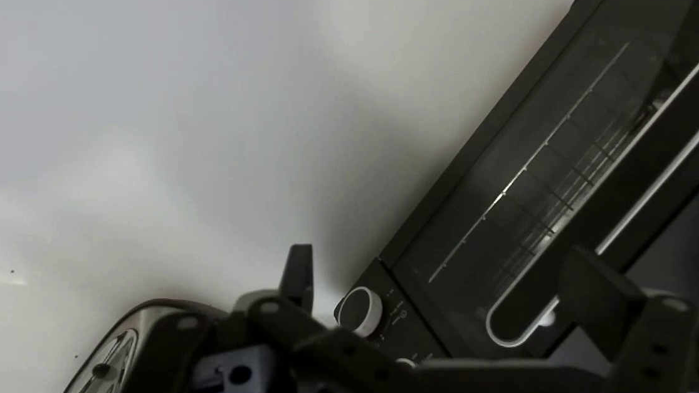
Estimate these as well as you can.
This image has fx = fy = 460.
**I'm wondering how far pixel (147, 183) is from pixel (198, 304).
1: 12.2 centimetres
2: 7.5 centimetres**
1

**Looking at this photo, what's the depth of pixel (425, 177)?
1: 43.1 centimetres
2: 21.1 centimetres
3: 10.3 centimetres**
1

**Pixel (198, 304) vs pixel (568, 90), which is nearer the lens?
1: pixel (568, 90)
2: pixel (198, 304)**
1

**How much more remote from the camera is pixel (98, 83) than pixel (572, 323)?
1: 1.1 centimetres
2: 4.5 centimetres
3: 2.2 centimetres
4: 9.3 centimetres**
4

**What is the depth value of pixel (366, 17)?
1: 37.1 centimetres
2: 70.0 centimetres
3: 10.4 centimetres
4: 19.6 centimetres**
1

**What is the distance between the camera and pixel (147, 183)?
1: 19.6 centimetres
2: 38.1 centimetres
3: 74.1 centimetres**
2

